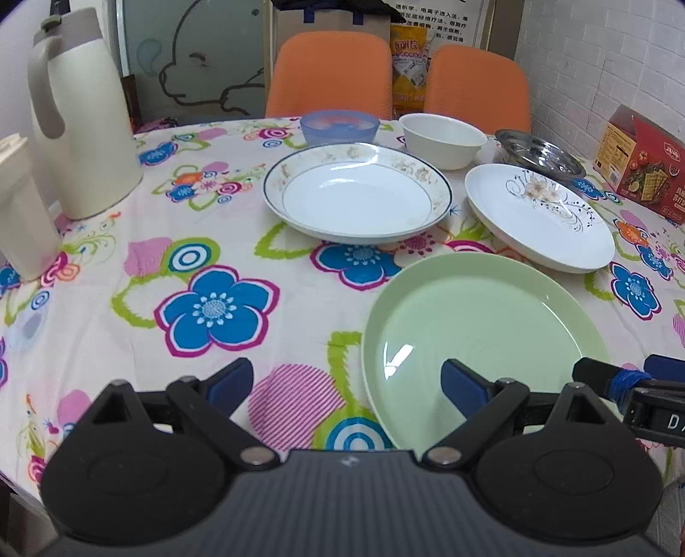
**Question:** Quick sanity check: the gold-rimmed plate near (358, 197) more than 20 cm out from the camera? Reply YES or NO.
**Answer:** YES

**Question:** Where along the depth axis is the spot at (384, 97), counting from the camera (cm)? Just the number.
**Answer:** 77.1

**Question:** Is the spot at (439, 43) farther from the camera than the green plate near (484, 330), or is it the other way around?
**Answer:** spot at (439, 43)

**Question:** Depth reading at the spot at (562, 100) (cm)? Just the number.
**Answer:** 78.1

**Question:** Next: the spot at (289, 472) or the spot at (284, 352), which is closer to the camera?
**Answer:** spot at (289, 472)

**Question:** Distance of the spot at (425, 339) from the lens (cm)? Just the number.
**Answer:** 20.1

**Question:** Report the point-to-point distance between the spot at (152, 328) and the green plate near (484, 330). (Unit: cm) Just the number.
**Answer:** 23.4

